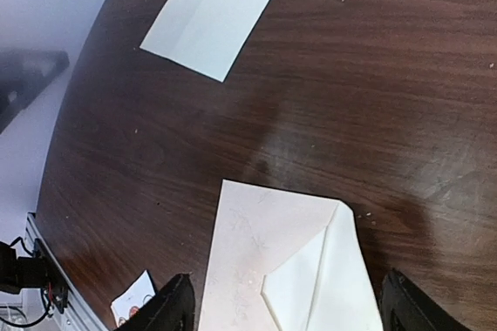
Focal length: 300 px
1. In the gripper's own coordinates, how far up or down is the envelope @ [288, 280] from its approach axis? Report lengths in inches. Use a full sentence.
The TCP, moving up or down in the gripper frame to center on the envelope @ [288, 280], needs to go 4.2 inches down.
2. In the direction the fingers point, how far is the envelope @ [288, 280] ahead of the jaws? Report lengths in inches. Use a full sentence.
The forward distance from the fingertips along the gripper's axis to the envelope @ [288, 280] is 3.4 inches.
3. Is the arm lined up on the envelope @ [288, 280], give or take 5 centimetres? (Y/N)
N.
